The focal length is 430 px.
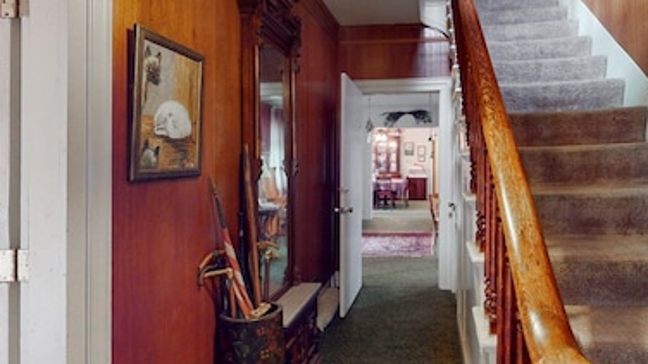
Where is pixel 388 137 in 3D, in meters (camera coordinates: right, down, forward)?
(2.36, -1.58, 14.76)

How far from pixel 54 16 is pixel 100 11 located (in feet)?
0.39

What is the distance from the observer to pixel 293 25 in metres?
2.90

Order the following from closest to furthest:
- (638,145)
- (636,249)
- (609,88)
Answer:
(636,249), (638,145), (609,88)

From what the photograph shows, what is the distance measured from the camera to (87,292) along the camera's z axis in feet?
4.50

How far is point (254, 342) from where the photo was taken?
6.70ft

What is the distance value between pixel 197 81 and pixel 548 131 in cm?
169

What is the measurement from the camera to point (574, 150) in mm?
1853

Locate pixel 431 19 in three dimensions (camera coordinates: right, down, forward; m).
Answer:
(1.13, -1.67, 4.23)

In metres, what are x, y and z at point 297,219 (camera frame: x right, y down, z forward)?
(-0.17, 0.28, 3.39)

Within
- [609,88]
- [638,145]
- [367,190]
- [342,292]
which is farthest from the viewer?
[367,190]

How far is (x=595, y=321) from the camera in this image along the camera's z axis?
1248 millimetres

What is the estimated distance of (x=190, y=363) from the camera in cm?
196

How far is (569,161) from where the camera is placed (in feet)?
6.10

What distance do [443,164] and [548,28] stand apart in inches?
66.3

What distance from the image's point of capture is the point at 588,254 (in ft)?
4.51

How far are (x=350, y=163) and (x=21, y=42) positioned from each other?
288cm

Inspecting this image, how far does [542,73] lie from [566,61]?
17 centimetres

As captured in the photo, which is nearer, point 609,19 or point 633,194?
point 633,194

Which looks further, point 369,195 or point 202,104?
point 369,195

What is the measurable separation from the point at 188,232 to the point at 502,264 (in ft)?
4.28

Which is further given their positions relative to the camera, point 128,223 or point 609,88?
point 609,88

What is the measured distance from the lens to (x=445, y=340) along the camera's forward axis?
10.7 ft
